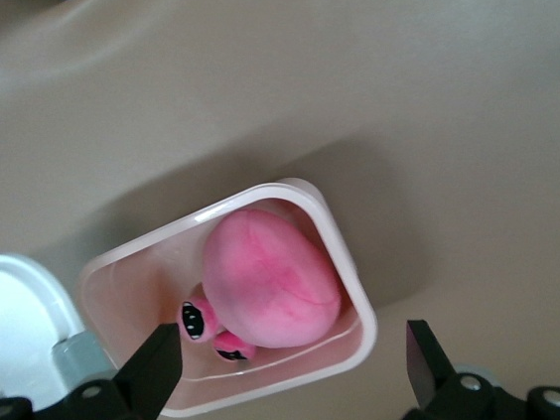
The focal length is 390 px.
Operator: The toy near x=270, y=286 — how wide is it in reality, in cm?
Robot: The toy near x=270, y=286 measures 16.6cm across.
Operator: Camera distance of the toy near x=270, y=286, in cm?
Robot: The camera's distance to the toy near x=270, y=286 comes out to 41.9cm.
